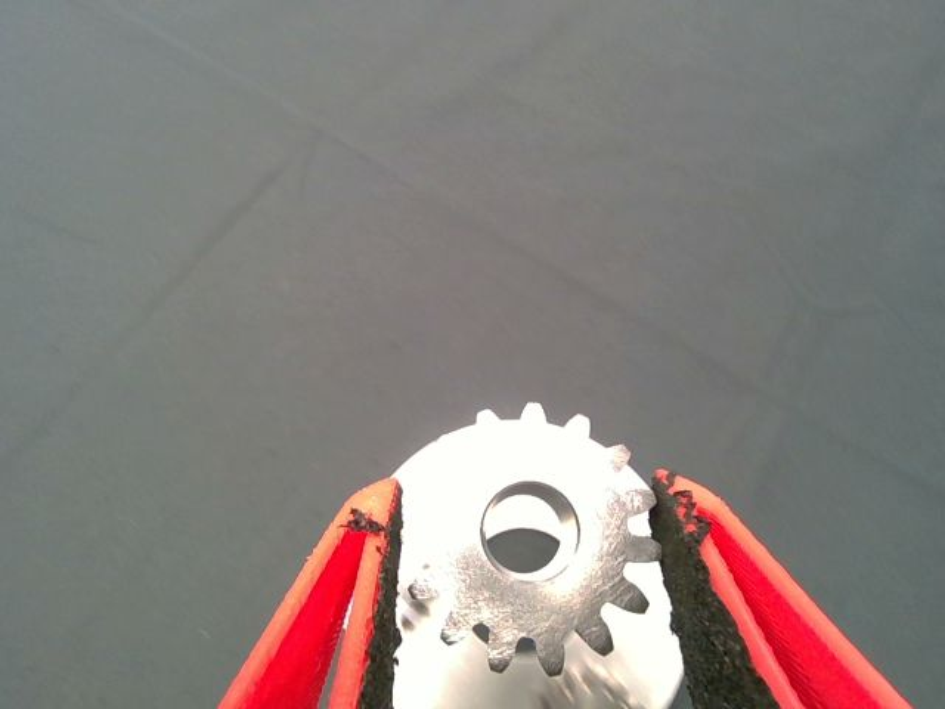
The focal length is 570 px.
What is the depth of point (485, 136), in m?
0.315
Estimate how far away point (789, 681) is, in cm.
6.5
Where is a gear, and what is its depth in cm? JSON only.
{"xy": [547, 461], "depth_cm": 9.5}
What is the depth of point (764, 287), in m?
0.281
